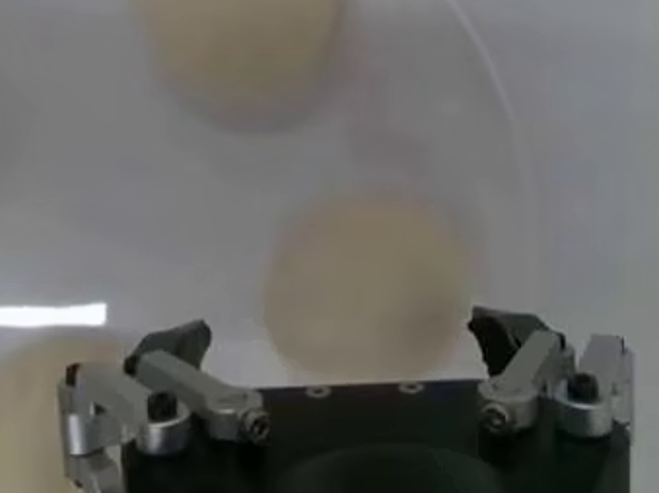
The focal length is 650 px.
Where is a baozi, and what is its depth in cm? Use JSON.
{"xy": [372, 282], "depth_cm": 27.1}
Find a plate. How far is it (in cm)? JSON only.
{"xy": [70, 200], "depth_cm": 25.0}
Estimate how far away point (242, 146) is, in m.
0.26
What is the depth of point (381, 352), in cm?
27.1
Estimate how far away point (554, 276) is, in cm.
29.7
